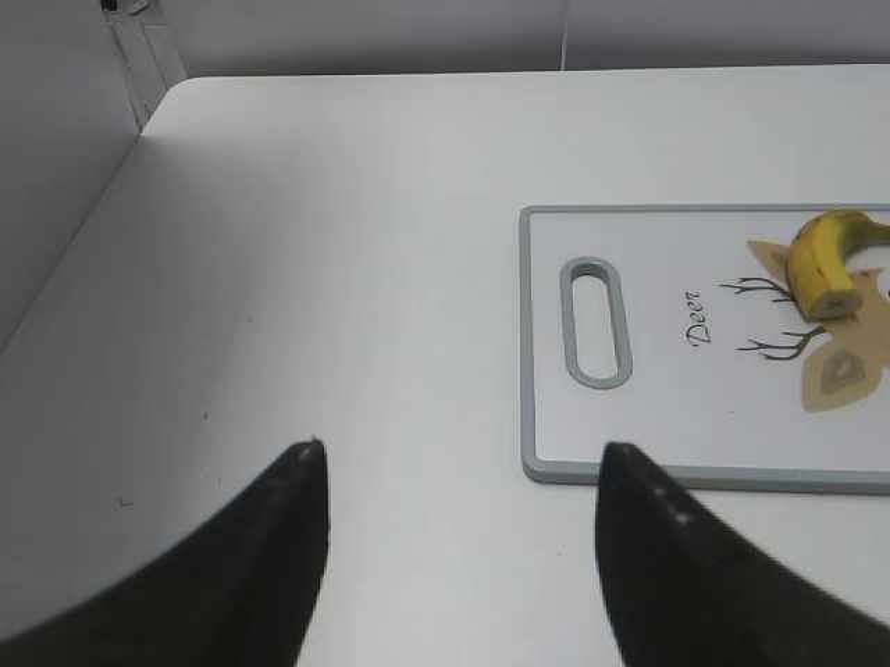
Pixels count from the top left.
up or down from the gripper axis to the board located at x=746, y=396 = Down
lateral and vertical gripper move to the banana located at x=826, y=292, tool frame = 0.225 metres to the right, 0.062 metres down
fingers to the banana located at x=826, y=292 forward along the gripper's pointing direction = 0.293 metres
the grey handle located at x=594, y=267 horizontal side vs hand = Right
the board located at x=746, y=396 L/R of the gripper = Right
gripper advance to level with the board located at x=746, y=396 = 0.259 metres
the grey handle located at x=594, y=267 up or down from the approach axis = Down
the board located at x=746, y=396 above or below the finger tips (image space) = Above
